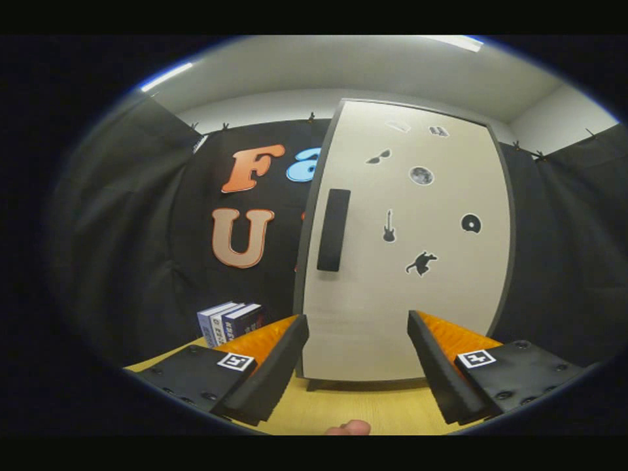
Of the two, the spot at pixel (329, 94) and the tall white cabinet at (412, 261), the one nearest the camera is the tall white cabinet at (412, 261).
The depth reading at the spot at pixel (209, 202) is 988 mm.
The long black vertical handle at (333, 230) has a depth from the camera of 322 mm.
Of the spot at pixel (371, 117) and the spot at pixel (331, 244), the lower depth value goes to the spot at pixel (331, 244).
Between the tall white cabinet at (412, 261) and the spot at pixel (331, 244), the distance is 144 mm.
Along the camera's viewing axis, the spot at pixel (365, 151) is 372 mm out.
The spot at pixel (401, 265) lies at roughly 334 mm from the camera.
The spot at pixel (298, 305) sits 355 mm from the camera.
